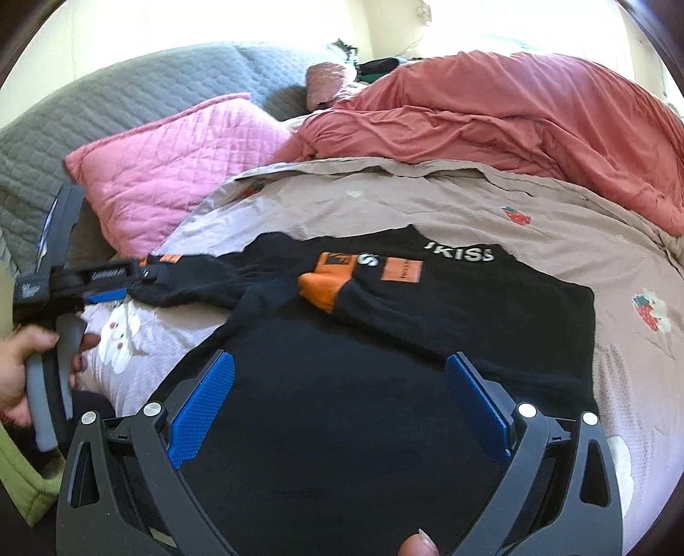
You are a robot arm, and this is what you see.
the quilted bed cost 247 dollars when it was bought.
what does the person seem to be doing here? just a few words folding a piece of clothing
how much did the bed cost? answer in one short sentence the bed cost 247 dollars.
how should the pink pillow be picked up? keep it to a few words pinch an edge or corner
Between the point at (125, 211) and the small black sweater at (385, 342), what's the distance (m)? Approx. 0.605m.
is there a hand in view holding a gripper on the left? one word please yes
